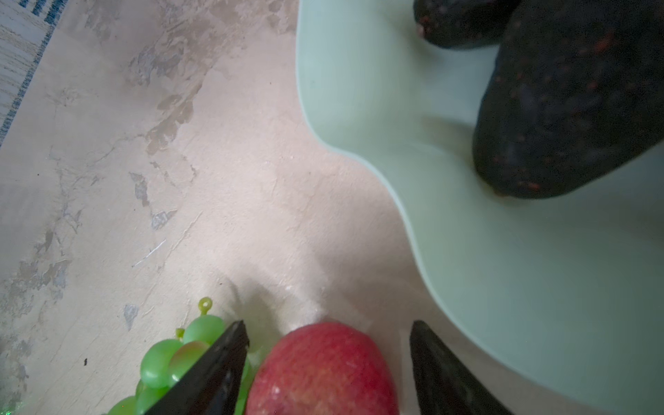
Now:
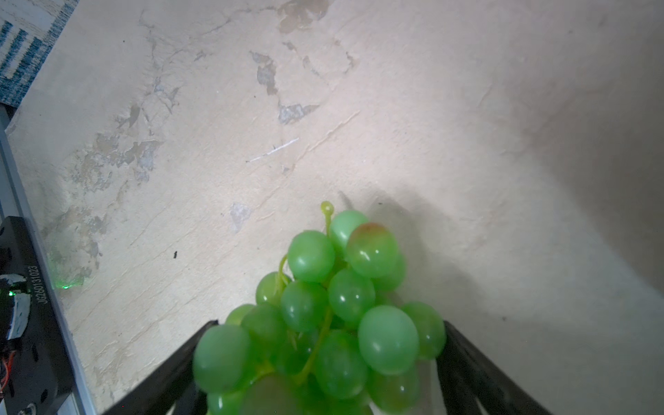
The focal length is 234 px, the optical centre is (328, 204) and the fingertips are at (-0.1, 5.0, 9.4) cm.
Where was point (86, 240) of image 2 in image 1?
[15, 365]
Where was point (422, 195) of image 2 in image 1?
[245, 272]
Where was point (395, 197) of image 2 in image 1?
[229, 277]
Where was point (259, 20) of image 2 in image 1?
[133, 146]
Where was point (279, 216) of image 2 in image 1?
[157, 309]
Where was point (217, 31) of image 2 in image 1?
[106, 158]
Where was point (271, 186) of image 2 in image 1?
[150, 284]
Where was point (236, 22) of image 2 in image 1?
[118, 149]
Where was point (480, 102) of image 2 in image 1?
[271, 193]
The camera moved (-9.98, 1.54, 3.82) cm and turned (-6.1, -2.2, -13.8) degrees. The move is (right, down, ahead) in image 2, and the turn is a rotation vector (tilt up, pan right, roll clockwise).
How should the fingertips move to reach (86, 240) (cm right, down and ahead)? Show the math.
In image 1: (15, 365)
Lens distortion: small
Corrected for the turn = (15, 365) rotated by (6.1, 2.2, 13.8) degrees = (29, 255)
Shift in x = 29 − 86 = -57 px
Pixels from centre = 29 − 328 = -299 px
Depth = (focal length × move right − pixels from centre × move ahead) / shift = (234 × (-9.98) − (-299) × 3.82) / (-57) = (-2335.32 − (-1142.18)) / (-57) = -1193.14 / (-57) = 20.9 cm
Right of the camera ≈ -21.7 cm
Down from the camera ≈ 3.0 cm
From the fingertips = (right, down, depth) − fingertips = (-21.7, 3.0, 20.9) − (-0.1, 5.0, 9.4) = (-21.6, -2.0, 11.5) cm
Between the fingers? no
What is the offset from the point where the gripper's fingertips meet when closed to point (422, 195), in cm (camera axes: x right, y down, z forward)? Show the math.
In image 1: (245, 272)
Lens distortion: small
Corrected for the turn = (245, 272) rotated by (6.1, 2.2, 13.8) degrees = (246, 225)
Shift in x = 246 − 422 = -176 px
Pixels from centre = 246 − 328 = -82 px
Depth = (focal length × move right − pixels from centre × move ahead) / shift = (234 × (-9.98) − (-82) × 3.82) / (-176) = (-2335.32 − (-313.24)) / (-176) = -2022.08 / (-176) = 11.5 cm
Right of the camera = (x − centre x) × depth / focal length = (422 − 328) × 11.5 / 234 = 4.6 cm
Down from the camera = (y − centre y) × depth / focal length = (195 − 204) × 11.5 / 234 = -0.4 cm
From the fingertips = (right, down, depth) − fingertips = (4.6, -0.4, 11.5) − (-0.1, 5.0, 9.4) = (4.7, -5.4, 2.1) cm
Between the fingers? no
